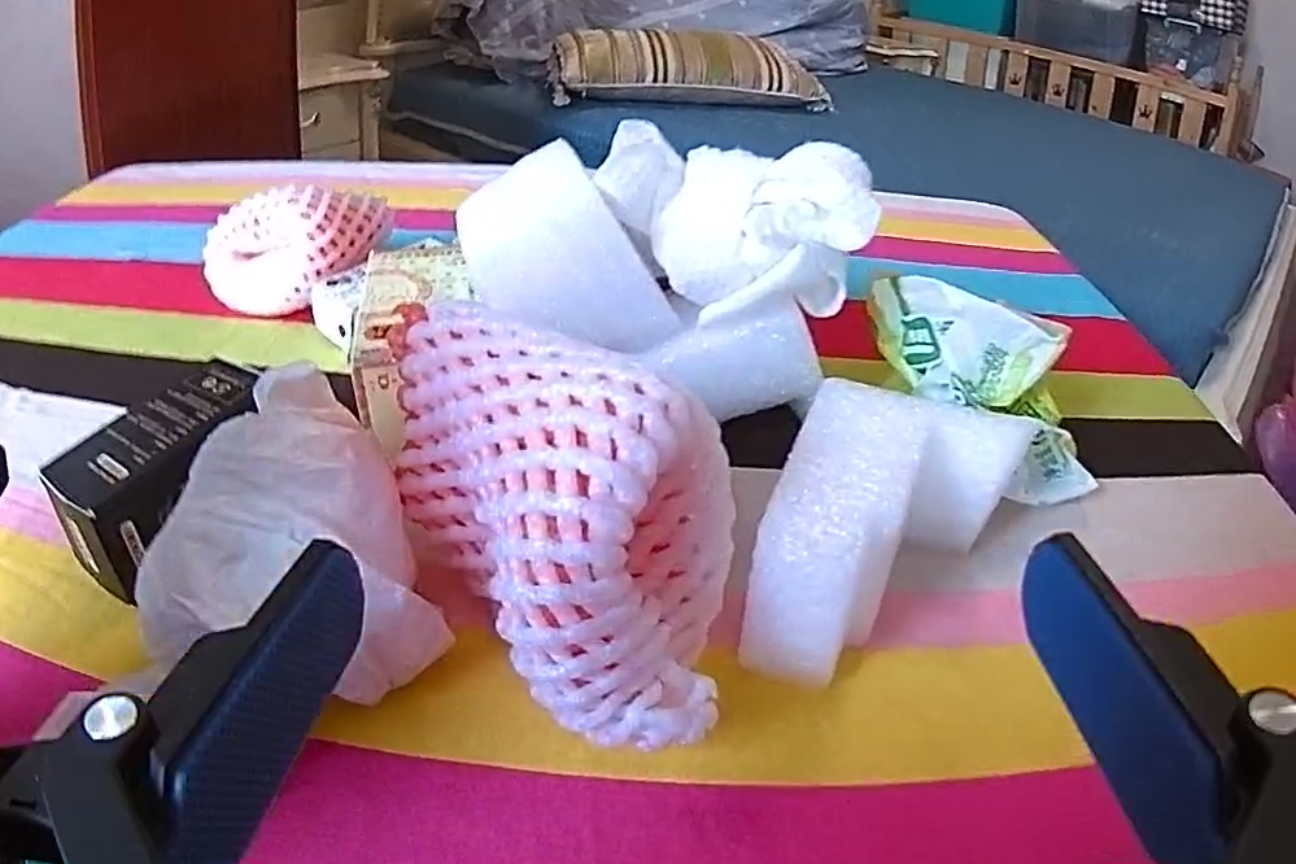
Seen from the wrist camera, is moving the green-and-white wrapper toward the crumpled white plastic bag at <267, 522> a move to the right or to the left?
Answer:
left
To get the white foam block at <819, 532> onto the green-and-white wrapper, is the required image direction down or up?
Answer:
up
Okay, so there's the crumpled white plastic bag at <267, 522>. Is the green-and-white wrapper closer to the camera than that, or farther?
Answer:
farther
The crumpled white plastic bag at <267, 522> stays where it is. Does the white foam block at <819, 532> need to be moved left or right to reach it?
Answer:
left
